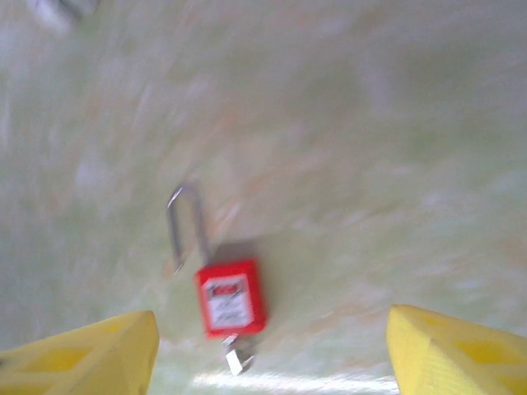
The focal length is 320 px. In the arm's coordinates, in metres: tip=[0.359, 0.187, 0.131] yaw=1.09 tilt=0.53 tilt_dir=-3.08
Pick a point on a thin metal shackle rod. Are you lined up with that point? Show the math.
Thin metal shackle rod: at (185, 188)
Where the gripper would land: (324, 255)
Offset right in the image ≈ -0.099 m
Offset up in the image ≈ 0.047 m
Image right, in the arm's axes = (cos(yaw), sin(yaw)) = (cos(1.09), sin(1.09)) = (0.462, 0.887)
Image up, in the arm's axes = (-sin(yaw), cos(yaw)) = (-0.887, 0.462)
Move = offset right × image right + offset up × image up = -0.099 × (0.462, 0.887) + 0.047 × (-0.887, 0.462) = (-0.087, -0.066) m
Goal = tip + move = (0.359, 0.187) + (-0.087, -0.066) = (0.272, 0.121) m
Distance to move = √((-0.087)² + (-0.066)²) = 0.109 m
Lined up (within 0.02 m)? 0.109 ≥ 0.02, so no
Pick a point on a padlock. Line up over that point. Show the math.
Padlock: at (229, 291)
Where the gripper would land: (324, 255)
Offset right in the image ≈ -0.058 m
Offset up in the image ≈ -0.020 m
Image right, in the arm's axes = (cos(yaw), sin(yaw)) = (cos(1.09), sin(1.09)) = (0.462, 0.887)
Image up, in the arm's axes = (-sin(yaw), cos(yaw)) = (-0.887, 0.462)
Move = offset right × image right + offset up × image up = -0.058 × (0.462, 0.887) + (-0.020) × (-0.887, 0.462) = (-0.009, -0.061) m
Goal = tip + move = (0.359, 0.187) + (-0.009, -0.061) = (0.350, 0.126) m
Distance to move = √((-0.009)² + (-0.061)²) = 0.062 m
Lined up before the move (within 0.02 m)? 0.062 ≥ 0.02, so no
